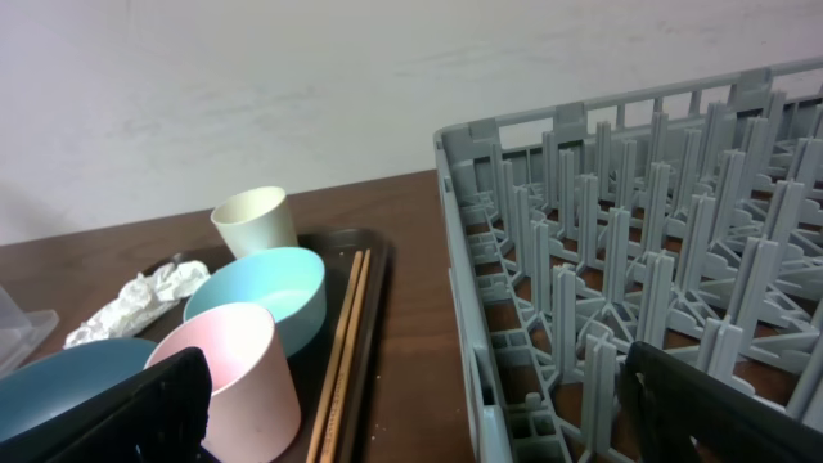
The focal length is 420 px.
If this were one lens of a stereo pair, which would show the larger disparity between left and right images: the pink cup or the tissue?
the pink cup
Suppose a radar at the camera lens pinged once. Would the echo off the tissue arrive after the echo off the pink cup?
yes
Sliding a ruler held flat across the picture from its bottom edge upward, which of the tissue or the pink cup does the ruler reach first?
the pink cup
